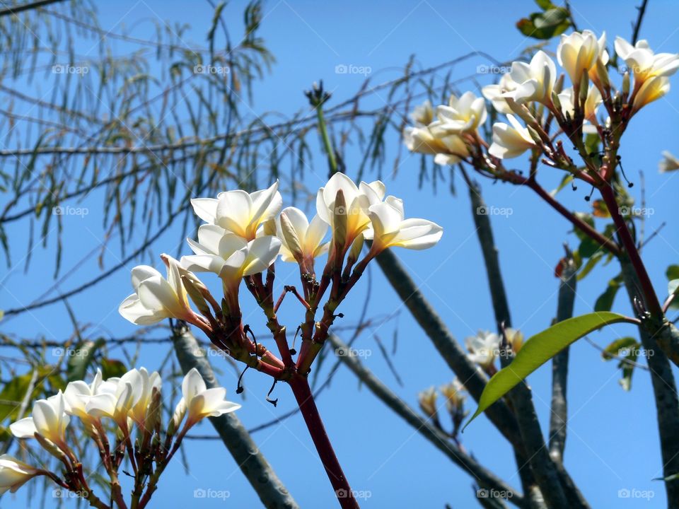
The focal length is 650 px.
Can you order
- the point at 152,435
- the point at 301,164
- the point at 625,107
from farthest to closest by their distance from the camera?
the point at 301,164 → the point at 625,107 → the point at 152,435

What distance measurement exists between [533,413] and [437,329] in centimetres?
31

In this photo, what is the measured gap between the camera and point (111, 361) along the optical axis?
157 cm

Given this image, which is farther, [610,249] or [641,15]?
[641,15]

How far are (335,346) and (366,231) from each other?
3.57ft

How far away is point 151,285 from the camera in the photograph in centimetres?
61

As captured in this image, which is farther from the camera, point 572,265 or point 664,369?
point 572,265

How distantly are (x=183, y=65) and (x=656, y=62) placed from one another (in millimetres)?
1441

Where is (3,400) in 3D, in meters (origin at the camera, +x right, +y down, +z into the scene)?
(-0.73, 0.32, 1.41)

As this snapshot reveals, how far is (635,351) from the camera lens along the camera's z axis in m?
1.46

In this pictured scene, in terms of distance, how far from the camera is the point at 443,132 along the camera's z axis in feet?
4.00

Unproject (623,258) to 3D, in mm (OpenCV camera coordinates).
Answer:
(506, 7, 1154)

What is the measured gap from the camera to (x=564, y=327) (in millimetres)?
762

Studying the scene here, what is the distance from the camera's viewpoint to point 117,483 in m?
0.72

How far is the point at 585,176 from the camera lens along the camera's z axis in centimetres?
92

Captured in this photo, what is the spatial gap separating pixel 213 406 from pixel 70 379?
0.73 metres

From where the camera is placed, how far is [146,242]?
5.66 ft

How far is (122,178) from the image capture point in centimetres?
186

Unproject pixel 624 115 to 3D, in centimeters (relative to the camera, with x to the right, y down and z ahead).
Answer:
(42, -21, 96)

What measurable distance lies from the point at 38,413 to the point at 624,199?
53.4 inches

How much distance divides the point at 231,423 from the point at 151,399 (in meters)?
0.15

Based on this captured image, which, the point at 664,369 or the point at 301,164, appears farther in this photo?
the point at 301,164

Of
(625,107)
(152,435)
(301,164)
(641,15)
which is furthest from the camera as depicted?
(301,164)
